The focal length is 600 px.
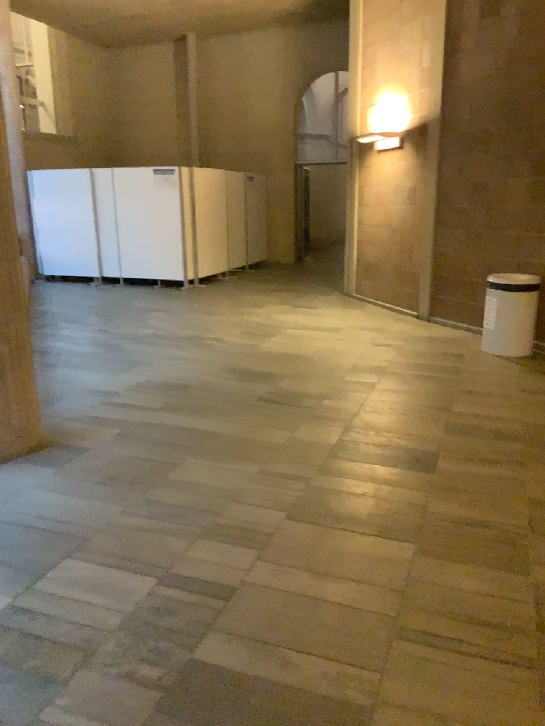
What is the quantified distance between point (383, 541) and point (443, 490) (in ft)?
2.01

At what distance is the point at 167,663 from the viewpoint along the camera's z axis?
193cm

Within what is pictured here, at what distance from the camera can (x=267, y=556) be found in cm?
251

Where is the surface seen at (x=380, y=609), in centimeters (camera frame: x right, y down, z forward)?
(39, 92, 217)

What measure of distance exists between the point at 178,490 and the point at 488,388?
8.82 feet

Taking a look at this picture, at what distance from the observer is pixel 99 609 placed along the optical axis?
2.18 meters

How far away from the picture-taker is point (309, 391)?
4.56 m

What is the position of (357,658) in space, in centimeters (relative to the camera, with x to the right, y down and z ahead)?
(28, 98, 195)

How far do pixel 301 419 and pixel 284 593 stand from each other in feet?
5.97

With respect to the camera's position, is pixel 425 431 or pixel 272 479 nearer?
pixel 272 479

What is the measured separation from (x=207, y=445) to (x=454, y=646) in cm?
195

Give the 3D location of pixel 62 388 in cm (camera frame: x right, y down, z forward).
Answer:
(-160, 26, 462)

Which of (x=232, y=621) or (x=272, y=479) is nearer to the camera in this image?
(x=232, y=621)

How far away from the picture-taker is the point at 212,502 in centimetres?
296

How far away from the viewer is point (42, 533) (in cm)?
269

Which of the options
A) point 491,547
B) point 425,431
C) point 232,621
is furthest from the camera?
point 425,431

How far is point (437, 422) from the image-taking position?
157 inches

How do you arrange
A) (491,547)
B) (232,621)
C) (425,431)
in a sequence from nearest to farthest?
(232,621), (491,547), (425,431)

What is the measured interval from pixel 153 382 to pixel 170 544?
2.30 meters

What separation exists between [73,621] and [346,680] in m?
0.97

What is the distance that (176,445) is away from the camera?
3.62 meters

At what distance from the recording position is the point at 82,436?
3.75 metres
